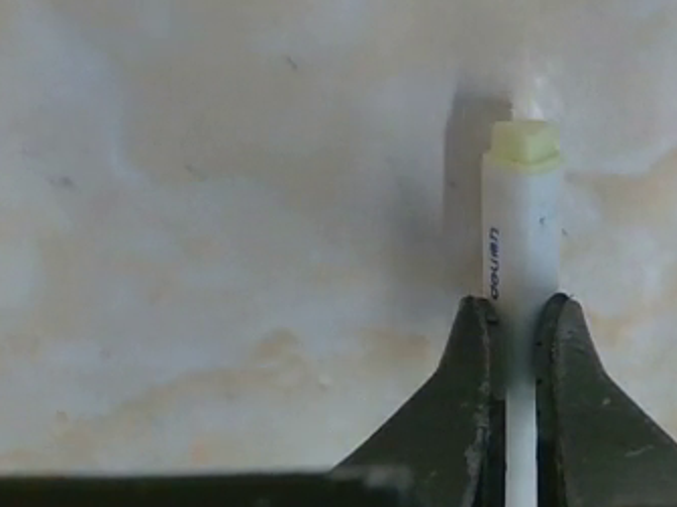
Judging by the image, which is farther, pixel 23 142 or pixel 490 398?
pixel 23 142

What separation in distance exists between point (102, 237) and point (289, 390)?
4.0cm

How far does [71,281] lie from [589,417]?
0.288 ft

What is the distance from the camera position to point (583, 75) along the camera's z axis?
14.6 centimetres

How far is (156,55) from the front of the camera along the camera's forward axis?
136mm

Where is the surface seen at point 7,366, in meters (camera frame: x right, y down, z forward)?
(-0.050, 0.017, 0.149)

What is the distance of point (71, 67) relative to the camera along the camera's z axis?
135mm

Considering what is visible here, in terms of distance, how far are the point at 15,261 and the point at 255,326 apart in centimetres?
3.7

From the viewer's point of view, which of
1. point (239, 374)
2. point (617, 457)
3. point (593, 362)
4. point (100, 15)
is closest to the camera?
point (617, 457)

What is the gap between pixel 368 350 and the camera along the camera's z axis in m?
0.16

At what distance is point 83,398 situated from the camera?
0.500 feet

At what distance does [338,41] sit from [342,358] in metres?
0.06

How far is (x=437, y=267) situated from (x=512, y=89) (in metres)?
0.03

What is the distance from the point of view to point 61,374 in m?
0.15

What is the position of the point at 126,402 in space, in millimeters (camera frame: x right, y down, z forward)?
(-33, 24, 154)

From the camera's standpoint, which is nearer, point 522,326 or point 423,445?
point 423,445

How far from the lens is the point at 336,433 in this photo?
162 mm

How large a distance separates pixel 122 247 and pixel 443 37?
0.197 ft

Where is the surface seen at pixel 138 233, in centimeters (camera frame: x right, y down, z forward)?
(-3.0, -0.3, 14.5)

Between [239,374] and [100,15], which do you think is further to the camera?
[239,374]

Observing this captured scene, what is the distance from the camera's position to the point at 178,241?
0.479 ft

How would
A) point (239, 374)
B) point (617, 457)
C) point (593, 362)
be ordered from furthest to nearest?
point (239, 374)
point (593, 362)
point (617, 457)

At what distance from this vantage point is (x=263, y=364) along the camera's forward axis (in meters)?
0.15
